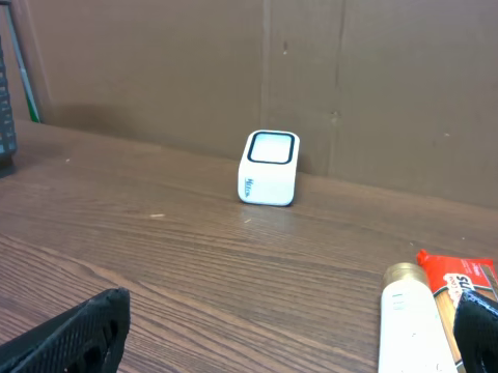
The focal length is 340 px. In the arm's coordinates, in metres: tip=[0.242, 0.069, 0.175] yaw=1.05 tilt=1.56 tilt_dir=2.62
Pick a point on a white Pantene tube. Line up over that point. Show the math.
White Pantene tube: at (414, 350)
Going straight down, the gripper lands: below the image
Error right in the image ~ 0.102 m
Error up in the image ~ 0.106 m
Image right, in the arm's axes = (cos(yaw), sin(yaw)) = (cos(1.05), sin(1.05)) = (0.498, 0.867)
Image up, in the arm's axes = (-sin(yaw), cos(yaw)) = (-0.867, 0.498)
Move = error right * image right + error up * image up = 0.102 * (0.498, 0.867) + 0.106 * (-0.867, 0.498) = (-0.041, 0.141) m
Target = tip + move = (0.242, 0.069) + (-0.041, 0.141) = (0.201, 0.210) m
Distance to move = sqrt((-0.041)**2 + 0.141**2) = 0.147 m
Lined up already (within 0.02 m)? 0.147 >= 0.02, so no
